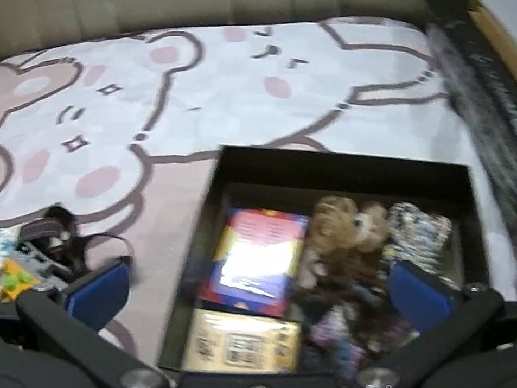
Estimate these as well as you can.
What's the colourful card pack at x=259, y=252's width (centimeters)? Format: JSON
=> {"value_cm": 6.1}
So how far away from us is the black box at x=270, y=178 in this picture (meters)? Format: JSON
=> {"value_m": 0.332}
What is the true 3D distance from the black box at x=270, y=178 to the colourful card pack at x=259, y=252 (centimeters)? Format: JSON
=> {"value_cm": 6.4}
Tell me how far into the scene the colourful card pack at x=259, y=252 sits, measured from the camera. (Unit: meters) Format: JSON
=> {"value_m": 0.299}
